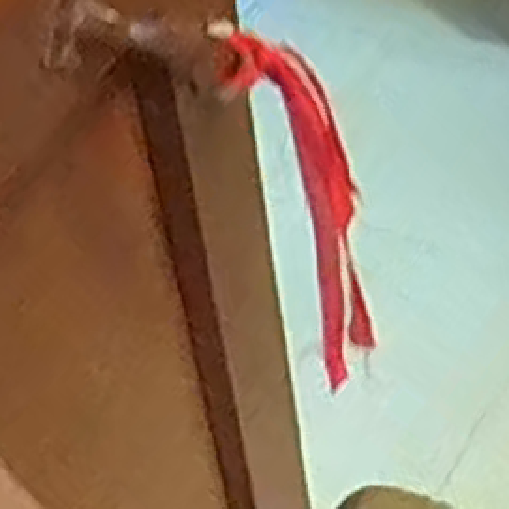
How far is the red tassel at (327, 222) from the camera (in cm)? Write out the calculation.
Endpoints: (220, 22), (347, 381)
True size ~ 18.0 cm
Size in pixels = sqrt((347 - 220)**2 + (381 - 22)**2) = 381 px
Focal length ~ 1200 px
Depth = focal length * true size / size in pixels = 1200 * 18.0 / 381 = 56.7 cm
